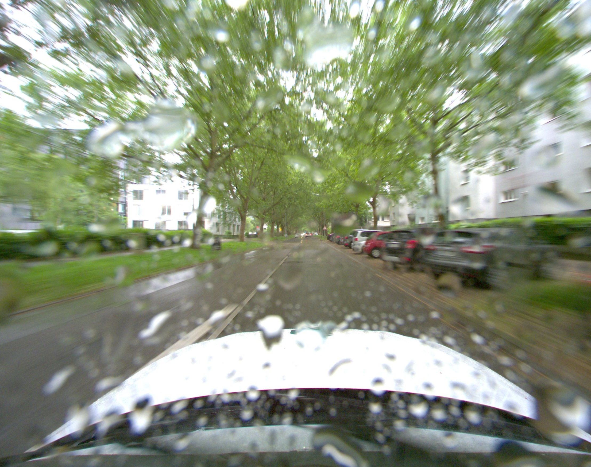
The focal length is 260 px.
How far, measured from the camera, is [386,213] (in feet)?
211

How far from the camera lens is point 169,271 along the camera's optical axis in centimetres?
1160

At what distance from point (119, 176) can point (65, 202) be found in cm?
2461

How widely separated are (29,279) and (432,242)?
482 inches

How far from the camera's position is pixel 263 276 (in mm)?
9784

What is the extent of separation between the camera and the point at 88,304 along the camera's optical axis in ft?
25.1

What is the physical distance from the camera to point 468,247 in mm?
6287

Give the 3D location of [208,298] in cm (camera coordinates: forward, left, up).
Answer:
(653, 212, -159)

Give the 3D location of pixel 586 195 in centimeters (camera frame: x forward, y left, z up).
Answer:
(1461, -1745, 225)

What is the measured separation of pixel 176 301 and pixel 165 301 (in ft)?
0.97

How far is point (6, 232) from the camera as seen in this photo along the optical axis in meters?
12.9

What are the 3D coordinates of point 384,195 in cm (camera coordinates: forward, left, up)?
(3831, -1352, 560)

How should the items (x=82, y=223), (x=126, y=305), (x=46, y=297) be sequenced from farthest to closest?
(x=82, y=223), (x=46, y=297), (x=126, y=305)

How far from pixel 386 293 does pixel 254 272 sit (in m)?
5.89

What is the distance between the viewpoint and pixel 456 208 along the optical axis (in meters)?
28.1

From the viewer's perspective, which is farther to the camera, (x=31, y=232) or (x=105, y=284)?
(x=31, y=232)

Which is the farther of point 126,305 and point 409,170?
point 409,170

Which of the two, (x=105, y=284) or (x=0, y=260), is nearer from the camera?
(x=105, y=284)

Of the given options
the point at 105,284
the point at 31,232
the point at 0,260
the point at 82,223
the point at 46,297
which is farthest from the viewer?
the point at 82,223

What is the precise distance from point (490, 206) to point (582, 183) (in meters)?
9.43

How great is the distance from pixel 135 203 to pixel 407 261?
63393 millimetres

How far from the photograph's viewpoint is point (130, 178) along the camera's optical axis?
81.2ft

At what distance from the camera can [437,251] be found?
695 centimetres
